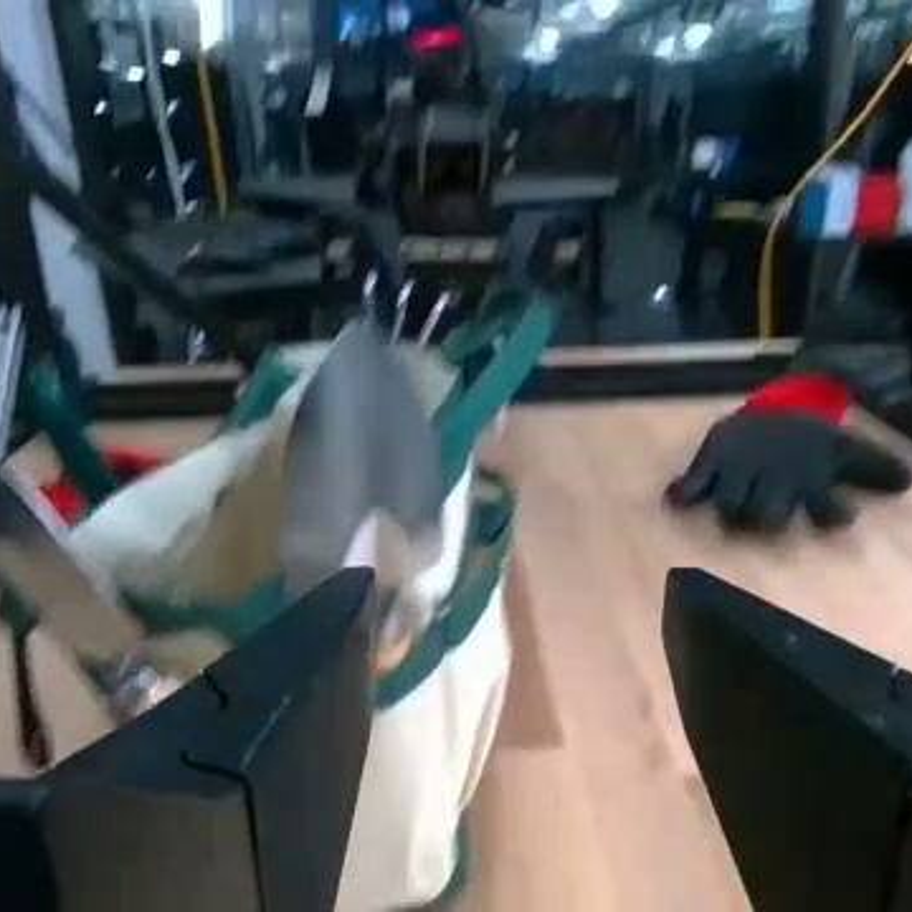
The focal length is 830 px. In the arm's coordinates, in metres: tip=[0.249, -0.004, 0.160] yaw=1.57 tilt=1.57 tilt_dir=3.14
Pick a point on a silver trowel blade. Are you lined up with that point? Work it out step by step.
Silver trowel blade: at (353, 469)
Going straight down, the gripper lands: below the picture
Offset right in the picture ≈ -0.035 m
Offset up in the picture ≈ 0.082 m
Picture right, in the arm's axes = (cos(yaw), sin(yaw)) = (cos(1.57), sin(1.57)) = (0.001, 1.000)
Picture up, in the arm's axes = (-sin(yaw), cos(yaw)) = (-1.000, 0.001)
Move = offset right × picture right + offset up × picture up = -0.035 × (0.001, 1.000) + 0.082 × (-1.000, 0.001) = (-0.082, -0.035) m
Goal = tip + move = (0.249, -0.004) + (-0.082, -0.035) = (0.167, -0.039) m
Distance to move = √((-0.082)² + (-0.035)²) = 0.089 m
Lined up (within 0.02 m)? 0.089 ≥ 0.02, so no
